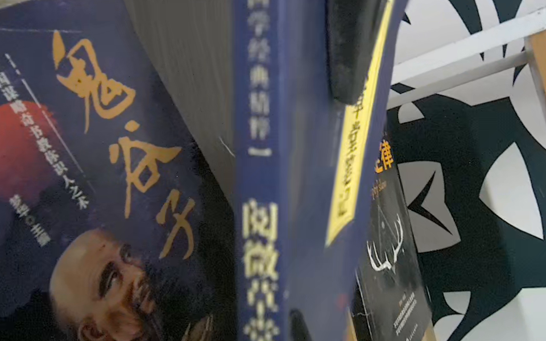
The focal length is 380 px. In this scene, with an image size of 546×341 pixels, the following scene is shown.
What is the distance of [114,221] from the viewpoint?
183 millimetres

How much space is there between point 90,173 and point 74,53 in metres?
0.05

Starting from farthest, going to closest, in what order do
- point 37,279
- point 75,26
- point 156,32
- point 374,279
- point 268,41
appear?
1. point 374,279
2. point 156,32
3. point 75,26
4. point 37,279
5. point 268,41

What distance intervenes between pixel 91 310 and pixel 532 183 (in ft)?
1.74

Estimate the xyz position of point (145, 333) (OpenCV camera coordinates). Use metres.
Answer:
(-0.059, 0.068, 0.189)

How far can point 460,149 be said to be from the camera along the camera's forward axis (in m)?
0.54

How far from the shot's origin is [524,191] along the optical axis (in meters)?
0.51

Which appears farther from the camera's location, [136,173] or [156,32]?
[156,32]

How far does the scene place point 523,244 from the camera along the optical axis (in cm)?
52.1

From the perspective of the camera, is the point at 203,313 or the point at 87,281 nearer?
the point at 87,281

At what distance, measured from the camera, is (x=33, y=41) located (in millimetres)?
160

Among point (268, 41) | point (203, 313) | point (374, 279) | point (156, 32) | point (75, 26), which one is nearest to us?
point (268, 41)

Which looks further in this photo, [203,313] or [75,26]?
[203,313]

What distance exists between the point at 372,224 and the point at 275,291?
0.29m

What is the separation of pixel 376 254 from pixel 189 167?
0.19 metres

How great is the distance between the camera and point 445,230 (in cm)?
56.7

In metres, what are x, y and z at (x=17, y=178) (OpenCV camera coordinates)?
(-0.098, 0.002, 0.149)

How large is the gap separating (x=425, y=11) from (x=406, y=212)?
29.4 centimetres

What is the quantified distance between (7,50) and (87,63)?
0.04 meters

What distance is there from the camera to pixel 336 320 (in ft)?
0.47

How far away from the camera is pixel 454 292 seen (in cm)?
57.4

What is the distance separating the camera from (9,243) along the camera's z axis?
0.470 ft

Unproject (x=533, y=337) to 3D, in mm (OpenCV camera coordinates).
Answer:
(340, 199, 533)
